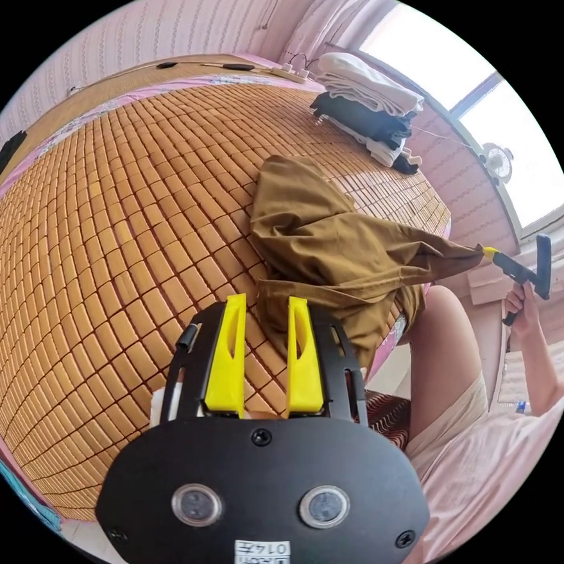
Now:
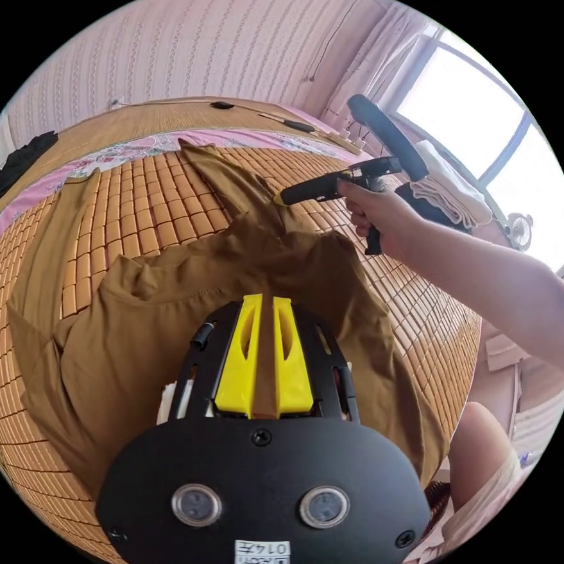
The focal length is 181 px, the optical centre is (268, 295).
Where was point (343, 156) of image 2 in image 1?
[278, 83]
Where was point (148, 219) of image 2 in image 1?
[92, 148]
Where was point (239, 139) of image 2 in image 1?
[170, 87]
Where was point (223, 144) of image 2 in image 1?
[154, 94]
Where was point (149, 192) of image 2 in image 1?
[95, 136]
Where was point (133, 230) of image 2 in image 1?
[83, 156]
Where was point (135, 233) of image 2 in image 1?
[83, 158]
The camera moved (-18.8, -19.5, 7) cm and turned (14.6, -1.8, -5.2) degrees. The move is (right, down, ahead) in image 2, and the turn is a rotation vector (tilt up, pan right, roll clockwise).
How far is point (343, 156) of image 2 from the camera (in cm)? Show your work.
In image 1: (278, 83)
Lens distortion: too large to triangulate
Depth ≈ 62.9 cm
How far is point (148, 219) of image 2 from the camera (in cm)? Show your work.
In image 1: (92, 148)
Lens distortion: too large to triangulate
Depth ≈ 22.3 cm
